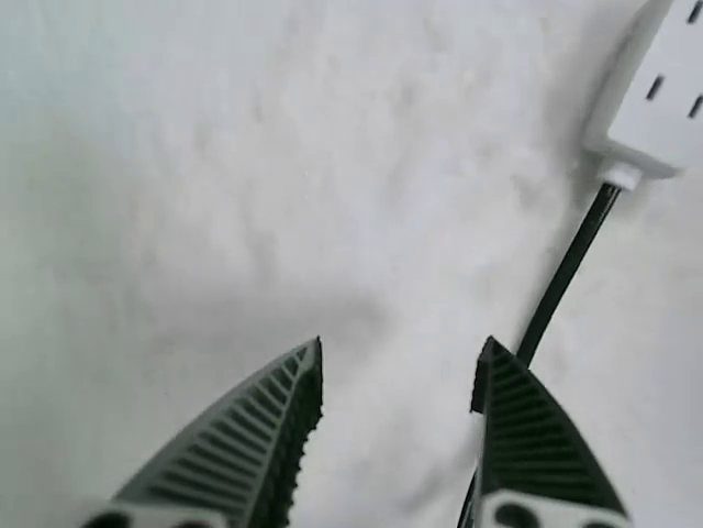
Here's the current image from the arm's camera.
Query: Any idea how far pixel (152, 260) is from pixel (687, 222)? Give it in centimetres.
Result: About 16.1 centimeters.
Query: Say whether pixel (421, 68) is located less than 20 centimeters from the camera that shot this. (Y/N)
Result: Y
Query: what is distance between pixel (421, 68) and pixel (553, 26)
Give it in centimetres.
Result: Around 3.7 centimeters.
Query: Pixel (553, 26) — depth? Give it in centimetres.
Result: Maybe 13.7 centimeters.
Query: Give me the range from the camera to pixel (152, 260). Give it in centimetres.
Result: It's roughly 16.3 centimeters from the lens.
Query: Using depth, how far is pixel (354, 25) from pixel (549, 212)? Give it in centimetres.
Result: I get 7.8 centimeters.
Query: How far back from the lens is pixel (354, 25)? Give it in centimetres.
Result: It's roughly 14.4 centimeters from the lens.
